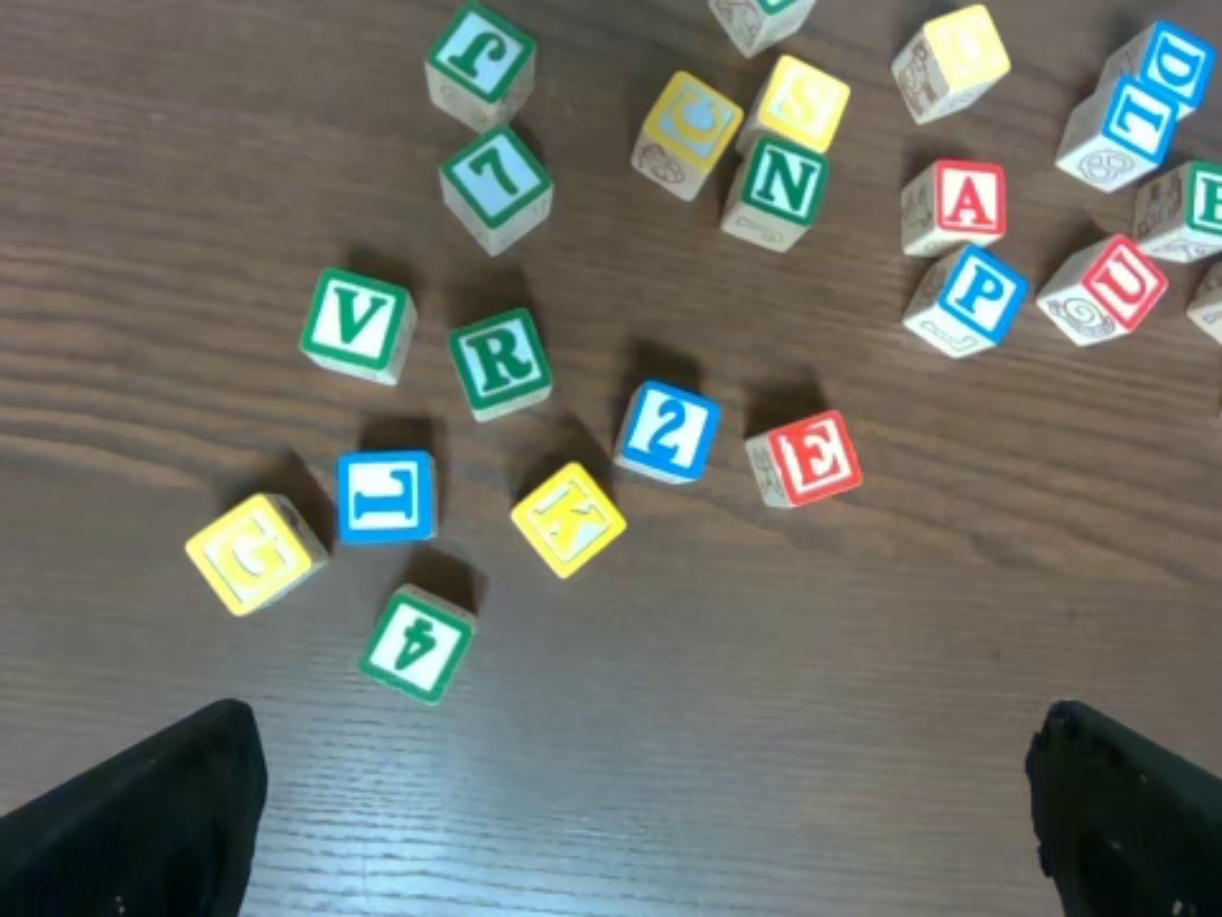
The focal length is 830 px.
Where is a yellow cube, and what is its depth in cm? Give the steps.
Location: (800, 103)
Edge pixels: (758, 101), (833, 133)
Apparent span = √((833 - 758)² + (133 - 101)²) = 82 px
Real span ≈ 3.1 cm
Distance from the camera = focal length · real span / apparent span = 830 · 3.1 / 82 = 31.4 cm
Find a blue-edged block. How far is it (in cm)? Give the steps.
Location: (388, 480)
Edge pixels: (339, 497), (434, 497)
Apparent span = 434 - 339 = 95 px
Real span ≈ 3.1 cm
Distance from the camera = focal length · real span / apparent span = 830 · 3.1 / 95 = 27.1 cm
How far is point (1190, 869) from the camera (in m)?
0.07
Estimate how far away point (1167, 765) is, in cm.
7.6
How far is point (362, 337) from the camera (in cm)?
28.0
